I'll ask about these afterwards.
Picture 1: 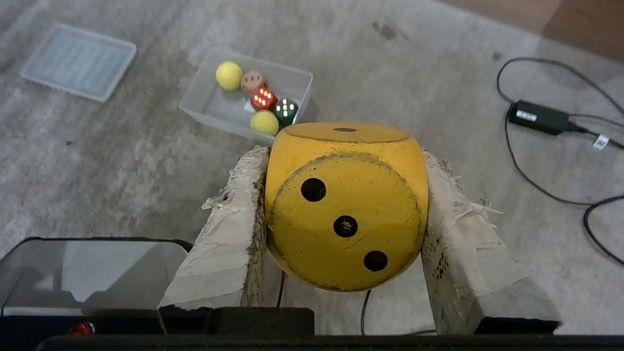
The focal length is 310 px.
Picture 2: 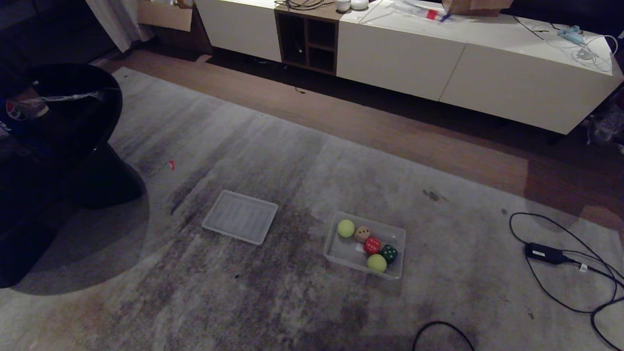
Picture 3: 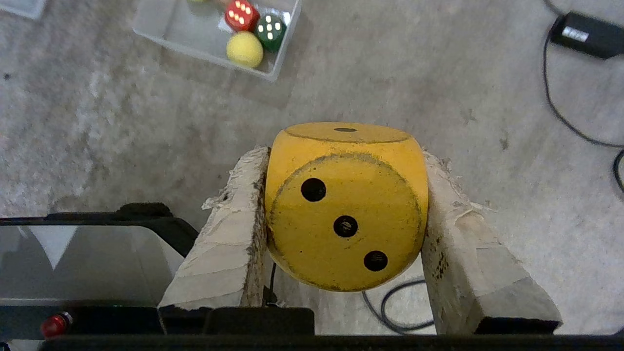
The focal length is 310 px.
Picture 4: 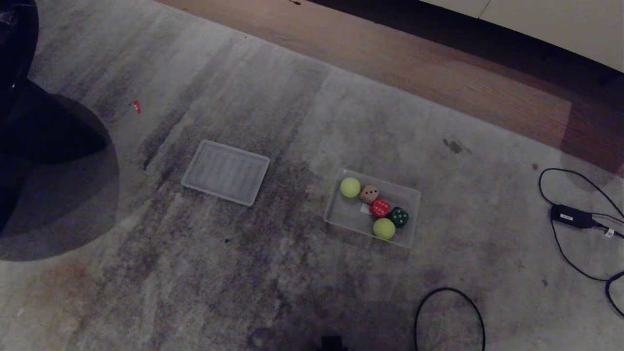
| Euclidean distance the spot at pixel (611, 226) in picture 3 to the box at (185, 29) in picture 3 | 91 cm |
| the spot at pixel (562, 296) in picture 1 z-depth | 63 cm |
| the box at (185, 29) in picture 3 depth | 61 cm |
